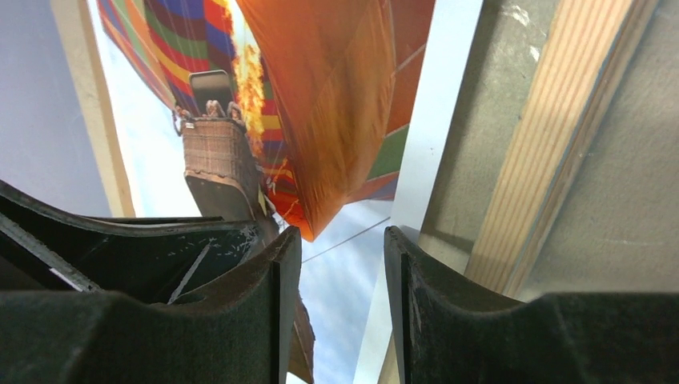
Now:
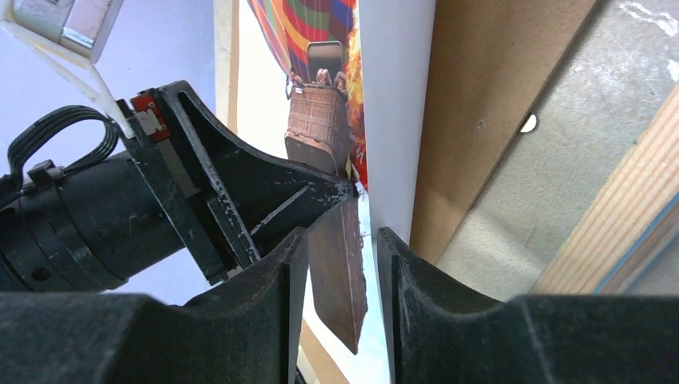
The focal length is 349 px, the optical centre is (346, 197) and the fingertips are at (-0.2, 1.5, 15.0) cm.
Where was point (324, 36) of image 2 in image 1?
[206, 65]
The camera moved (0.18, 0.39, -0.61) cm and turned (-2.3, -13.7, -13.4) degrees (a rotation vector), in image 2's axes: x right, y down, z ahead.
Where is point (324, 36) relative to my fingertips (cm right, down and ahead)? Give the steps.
Match in image 1: (206, 65)
Lens distortion: small
Corrected for the turn = (206, 65) rotated by (2.3, 13.7, 13.4) degrees = (328, 38)
Shift in x = 328 - 324 = 4 px, too small to triangulate
Estimated depth: about 22.3 cm
Right of the camera = (x - centre x) * depth / focal length = (324 - 346) * 22.3 / 349 = -1.4 cm
Down from the camera = (y - centre y) * depth / focal length = (36 - 197) * 22.3 / 349 = -10.3 cm
From the fingertips = (right, down, depth) - fingertips = (-1.4, -10.3, 22.3) - (-0.2, 1.5, 15.0) = (-1.2, -11.8, 7.3) cm
Between the fingers? no
